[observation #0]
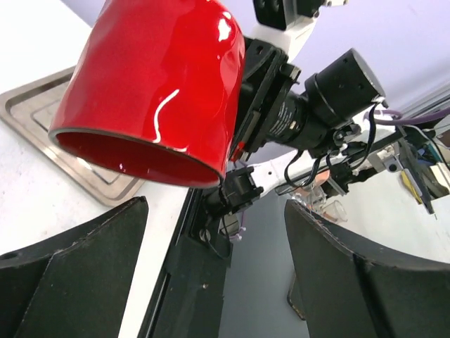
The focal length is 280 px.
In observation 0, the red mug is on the left.
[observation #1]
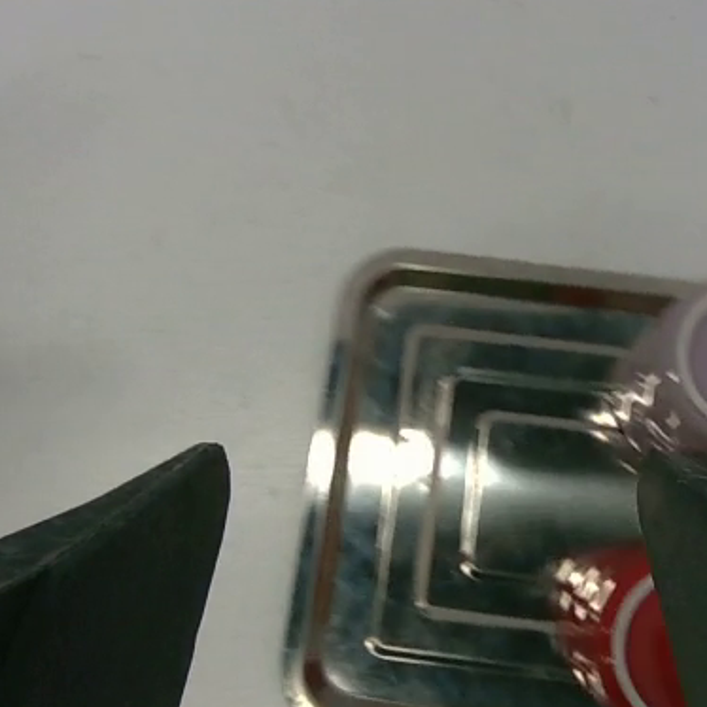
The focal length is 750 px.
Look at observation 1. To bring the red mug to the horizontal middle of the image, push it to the left.
